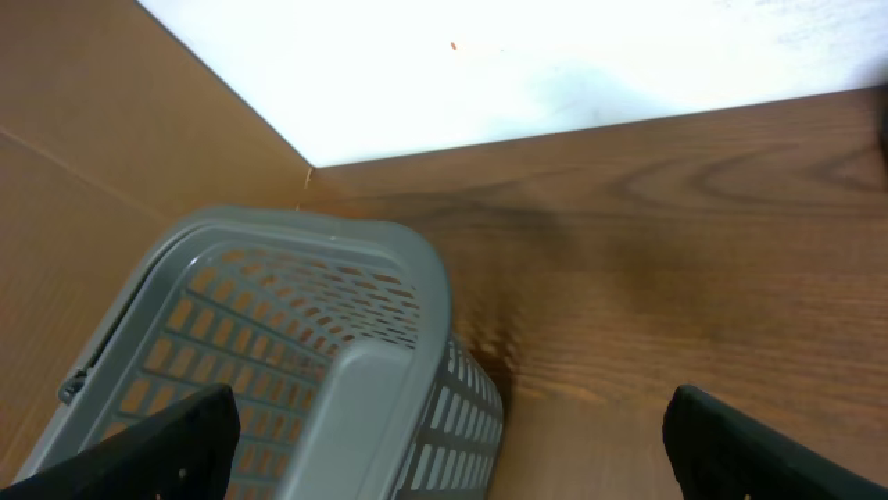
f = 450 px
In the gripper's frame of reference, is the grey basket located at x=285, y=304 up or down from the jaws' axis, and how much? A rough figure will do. 7 in down
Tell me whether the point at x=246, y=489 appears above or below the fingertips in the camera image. Below
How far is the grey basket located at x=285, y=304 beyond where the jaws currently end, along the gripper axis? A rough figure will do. Around 13 in
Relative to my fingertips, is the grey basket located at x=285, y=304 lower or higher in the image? Higher
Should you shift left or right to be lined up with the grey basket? Left
